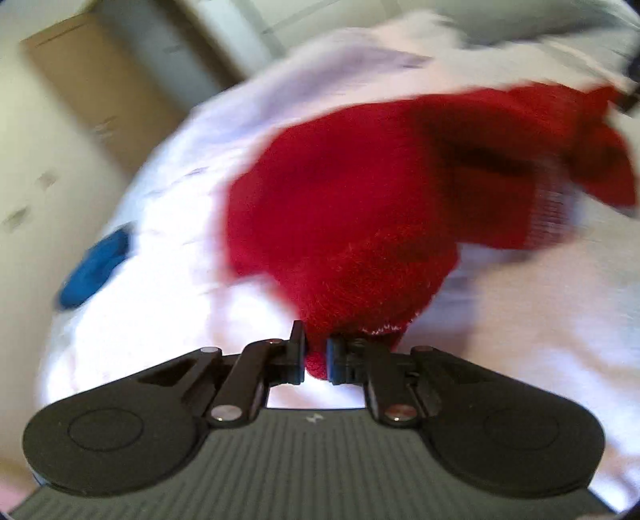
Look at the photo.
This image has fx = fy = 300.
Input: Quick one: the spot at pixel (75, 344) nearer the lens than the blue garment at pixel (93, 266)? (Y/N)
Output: Y
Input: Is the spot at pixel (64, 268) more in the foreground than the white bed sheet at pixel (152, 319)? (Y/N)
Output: N
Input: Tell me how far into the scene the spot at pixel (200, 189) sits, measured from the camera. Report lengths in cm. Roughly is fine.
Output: 61 centimeters from the camera.
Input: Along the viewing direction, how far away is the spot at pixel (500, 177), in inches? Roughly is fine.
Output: 6 inches from the camera.
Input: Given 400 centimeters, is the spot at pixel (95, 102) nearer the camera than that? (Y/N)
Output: Y
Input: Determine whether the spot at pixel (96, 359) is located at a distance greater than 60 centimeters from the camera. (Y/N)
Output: N
